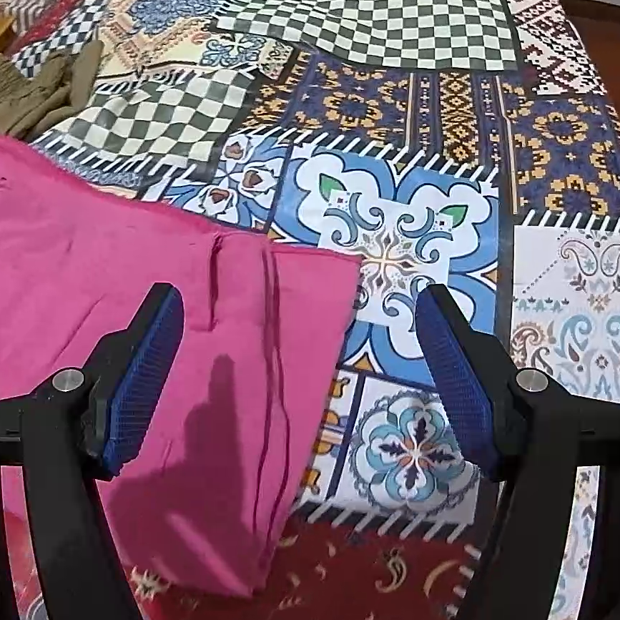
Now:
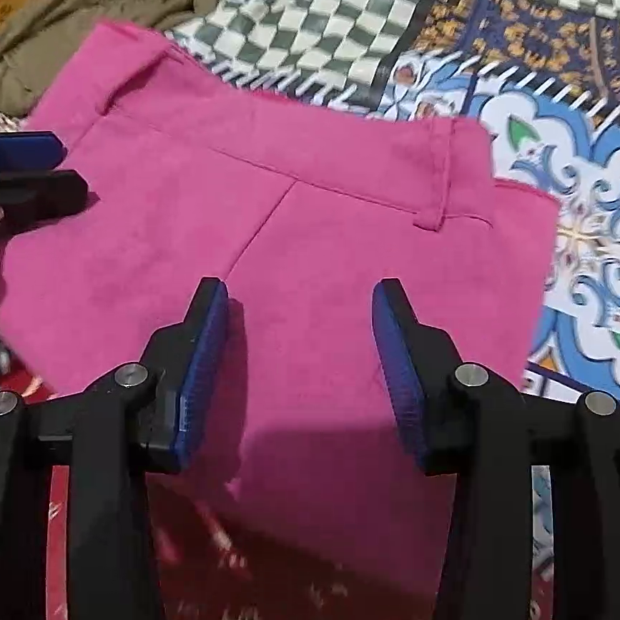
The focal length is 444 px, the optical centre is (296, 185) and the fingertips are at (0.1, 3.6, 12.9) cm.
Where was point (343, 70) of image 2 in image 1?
[185, 152]
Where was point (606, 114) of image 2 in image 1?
[409, 159]
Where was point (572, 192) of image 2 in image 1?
[379, 228]
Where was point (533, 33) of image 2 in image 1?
[351, 97]
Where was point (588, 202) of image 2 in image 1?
[395, 233]
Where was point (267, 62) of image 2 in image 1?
[127, 150]
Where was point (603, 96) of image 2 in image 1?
[407, 144]
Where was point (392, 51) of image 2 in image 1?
[225, 132]
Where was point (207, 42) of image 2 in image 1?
[78, 136]
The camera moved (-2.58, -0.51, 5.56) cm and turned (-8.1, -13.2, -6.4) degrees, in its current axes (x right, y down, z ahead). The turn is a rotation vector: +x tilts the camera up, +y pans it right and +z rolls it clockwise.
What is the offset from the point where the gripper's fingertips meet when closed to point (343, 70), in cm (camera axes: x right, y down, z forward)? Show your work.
In image 1: (185, 152)
Lens distortion: too large to triangulate
Estimated depth: about 22.0 cm
Right of the camera: about 2.4 cm
Down from the camera: about -5.9 cm
From the fingertips = (right, down, depth) - fingertips = (2.4, -5.9, 22.0) - (0.1, 3.6, 12.9) = (2.3, -9.5, 9.1) cm
If I closed now, would that point be between the fingertips? no
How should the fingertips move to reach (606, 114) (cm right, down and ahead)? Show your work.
In image 1: (409, 159)
Lens distortion: too large to triangulate
Estimated depth: about 18.3 cm
Right of the camera: about 15.8 cm
Down from the camera: about -3.6 cm
From the fingertips = (right, down, depth) - fingertips = (15.8, -3.6, 18.3) - (0.1, 3.6, 12.9) = (15.7, -7.2, 5.4) cm
If I closed now, would that point be between the fingertips? no
